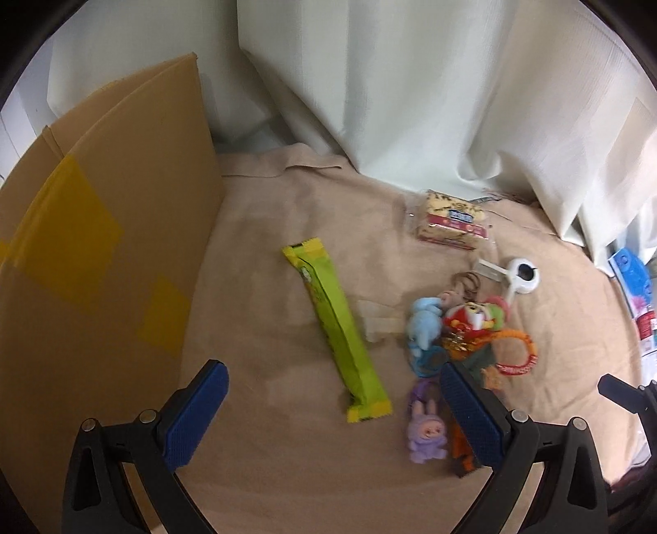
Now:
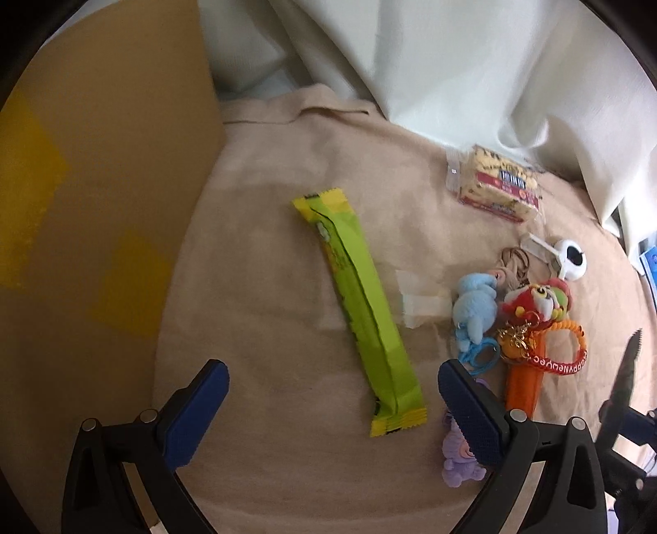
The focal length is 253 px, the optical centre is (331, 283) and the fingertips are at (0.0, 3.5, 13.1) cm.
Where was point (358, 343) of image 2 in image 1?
[334, 353]
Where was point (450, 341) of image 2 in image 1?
[406, 350]
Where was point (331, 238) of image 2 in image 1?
[312, 279]
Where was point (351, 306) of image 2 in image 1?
[328, 327]
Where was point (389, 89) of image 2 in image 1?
[358, 146]
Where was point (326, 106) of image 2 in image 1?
[306, 165]
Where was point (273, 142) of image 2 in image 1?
[264, 195]
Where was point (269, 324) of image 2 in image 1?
[267, 342]
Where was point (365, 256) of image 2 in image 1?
[337, 291]
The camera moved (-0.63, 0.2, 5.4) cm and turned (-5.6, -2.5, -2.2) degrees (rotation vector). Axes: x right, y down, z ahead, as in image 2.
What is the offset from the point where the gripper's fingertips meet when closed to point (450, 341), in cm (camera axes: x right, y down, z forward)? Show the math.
Same point in image 1: (406, 350)
Lens distortion: too large to triangulate
Estimated depth ≈ 14.4 cm
Right of the camera ≈ 7.5 cm
Down from the camera ≈ 3.7 cm
Offset = (right, down, depth) - fingertips = (7.5, 3.7, 14.4) - (0.0, 3.5, 13.1) = (7.5, 0.2, 1.3) cm
Would closing now pinch that exact spot? no
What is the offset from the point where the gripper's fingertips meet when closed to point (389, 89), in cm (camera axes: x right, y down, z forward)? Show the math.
Same point in image 1: (358, 146)
Lens distortion: too large to triangulate
Estimated depth ≈ 17.9 cm
Right of the camera ≈ 5.4 cm
Down from the camera ≈ -18.0 cm
Offset = (right, down, depth) - fingertips = (5.4, -18.0, 17.9) - (0.0, 3.5, 13.1) = (5.4, -21.5, 4.8) cm
Would closing now pinch that exact spot? no
